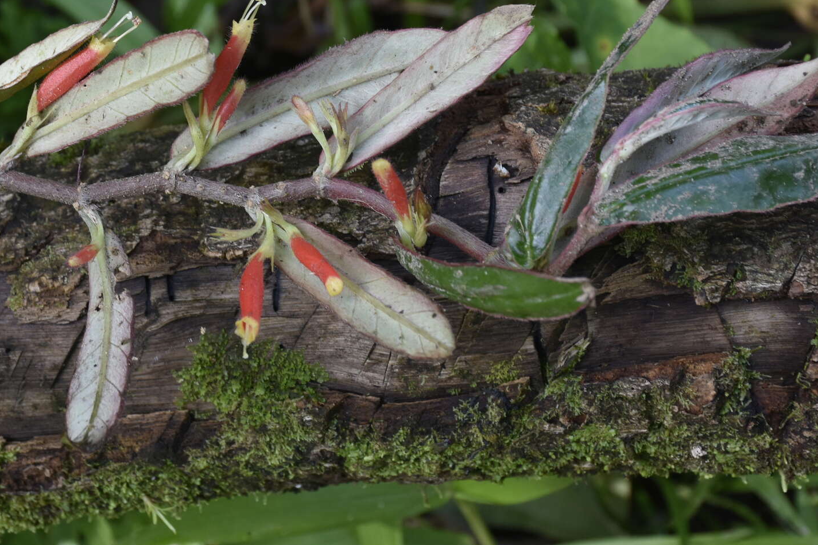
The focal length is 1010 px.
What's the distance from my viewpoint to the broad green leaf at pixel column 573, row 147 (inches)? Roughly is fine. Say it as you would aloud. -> Nine inches
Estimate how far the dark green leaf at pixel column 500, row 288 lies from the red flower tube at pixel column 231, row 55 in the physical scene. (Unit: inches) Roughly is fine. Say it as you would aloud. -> Three inches
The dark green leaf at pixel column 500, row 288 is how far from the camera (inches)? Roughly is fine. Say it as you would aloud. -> Eight inches
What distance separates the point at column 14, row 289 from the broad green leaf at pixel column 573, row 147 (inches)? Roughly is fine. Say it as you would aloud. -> Six inches
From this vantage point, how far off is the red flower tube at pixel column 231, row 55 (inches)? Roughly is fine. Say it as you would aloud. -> Ten inches
